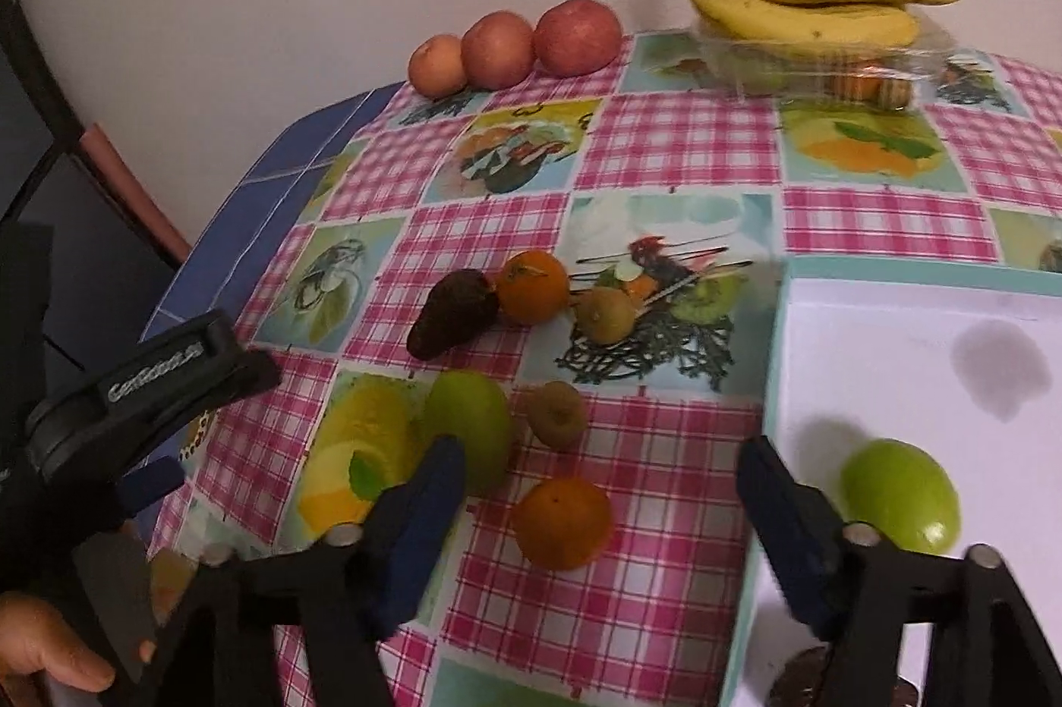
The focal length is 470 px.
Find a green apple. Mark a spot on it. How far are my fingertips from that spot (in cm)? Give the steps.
Where the fingertips would meet: pixel (601, 449), depth ≈ 12.9 cm
Green apple: pixel (473, 434), depth ≈ 17.3 cm
Forward = object depth − fingertip depth = 17.3 − 12.9 = 4.4 cm
Right of the fingertips ≈ -4.9 cm
Down from the fingertips ≈ 0.8 cm
Distance = √(forward² + right² + down²) = √(4.4² + (-4.9)² + 0.8²) = 6.6 cm
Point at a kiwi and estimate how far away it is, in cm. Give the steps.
Location: (556, 413)
Edge pixels: (534, 391), (580, 437)
Size in pixels = √((580 − 534)² + (437 − 391)²) = 65 px
Actual size ≈ 2.6 cm
Depth = focal length × actual size / size in pixels = 470 × 2.6 / 65 = 18.8 cm
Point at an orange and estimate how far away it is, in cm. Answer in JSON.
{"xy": [562, 523], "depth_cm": 14.7}
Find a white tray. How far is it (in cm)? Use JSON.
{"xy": [980, 331], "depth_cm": 16.2}
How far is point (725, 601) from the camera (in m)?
0.142
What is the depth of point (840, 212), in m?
0.216
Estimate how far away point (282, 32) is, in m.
0.458
